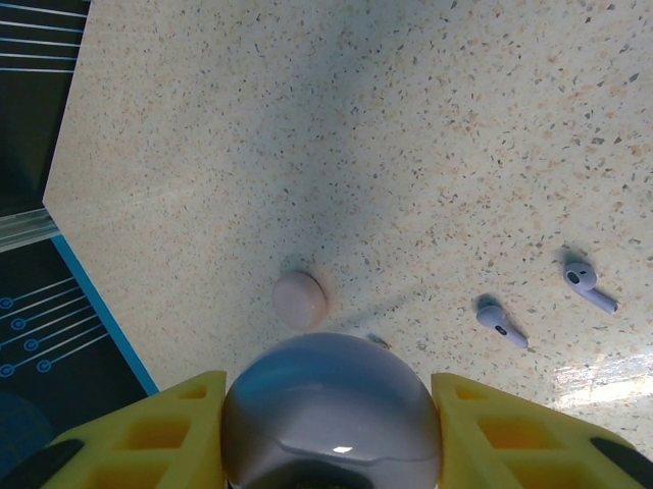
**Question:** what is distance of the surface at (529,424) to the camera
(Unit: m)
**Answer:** Approximately 0.070 metres.

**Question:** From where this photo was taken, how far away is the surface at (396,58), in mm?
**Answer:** Depth: 228 millimetres.

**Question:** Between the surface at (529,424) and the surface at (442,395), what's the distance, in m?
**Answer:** roughly 0.017 metres

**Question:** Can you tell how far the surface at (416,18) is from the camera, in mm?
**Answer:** Roughly 215 millimetres.

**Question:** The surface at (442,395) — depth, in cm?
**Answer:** About 8.2 centimetres.

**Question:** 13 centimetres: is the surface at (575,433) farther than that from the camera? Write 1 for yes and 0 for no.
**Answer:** 0

